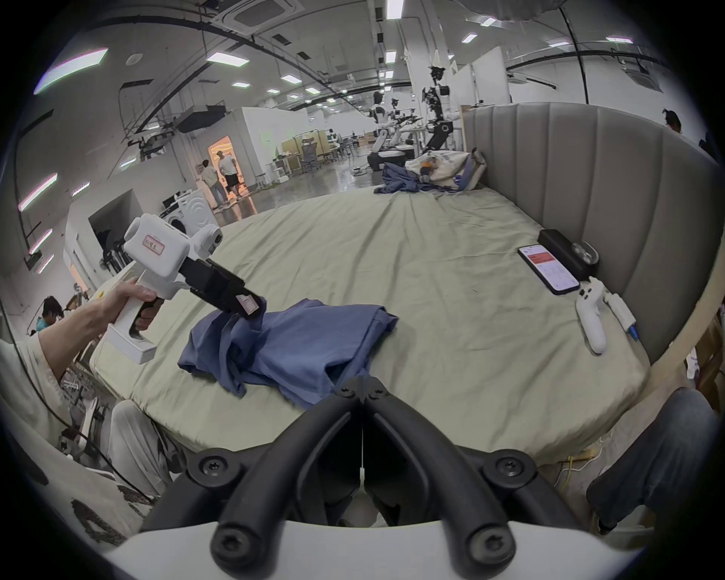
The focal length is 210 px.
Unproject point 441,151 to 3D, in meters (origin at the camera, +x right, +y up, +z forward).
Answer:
(0.373, 0.659, 0.839)

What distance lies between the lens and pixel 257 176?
19.219ft

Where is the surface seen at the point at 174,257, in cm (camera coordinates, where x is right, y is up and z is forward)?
(-23.3, 4.1, 19.7)

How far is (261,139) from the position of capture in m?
5.381

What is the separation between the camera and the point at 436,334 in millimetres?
297

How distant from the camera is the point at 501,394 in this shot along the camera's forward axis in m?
0.205

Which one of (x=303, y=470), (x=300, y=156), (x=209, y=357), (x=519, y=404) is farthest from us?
(x=300, y=156)

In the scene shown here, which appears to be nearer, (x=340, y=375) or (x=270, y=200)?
(x=340, y=375)

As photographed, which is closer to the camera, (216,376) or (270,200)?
(216,376)

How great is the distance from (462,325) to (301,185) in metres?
5.068

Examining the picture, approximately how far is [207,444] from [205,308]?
1.243 feet

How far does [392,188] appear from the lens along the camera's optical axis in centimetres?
87.4

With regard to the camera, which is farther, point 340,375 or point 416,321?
point 416,321

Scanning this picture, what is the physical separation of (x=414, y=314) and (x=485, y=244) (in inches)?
10.52

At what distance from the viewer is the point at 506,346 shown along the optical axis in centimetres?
25.2

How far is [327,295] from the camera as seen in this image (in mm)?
417

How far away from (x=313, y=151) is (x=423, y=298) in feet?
23.247

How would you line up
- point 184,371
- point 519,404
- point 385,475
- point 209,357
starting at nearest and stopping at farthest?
point 385,475
point 519,404
point 209,357
point 184,371

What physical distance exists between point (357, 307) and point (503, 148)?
733 millimetres

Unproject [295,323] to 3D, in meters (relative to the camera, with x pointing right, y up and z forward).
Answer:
(-0.096, -0.048, 0.299)

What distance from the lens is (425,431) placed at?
0.199ft

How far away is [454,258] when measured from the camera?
424mm

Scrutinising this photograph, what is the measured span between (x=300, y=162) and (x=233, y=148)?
242.1 centimetres
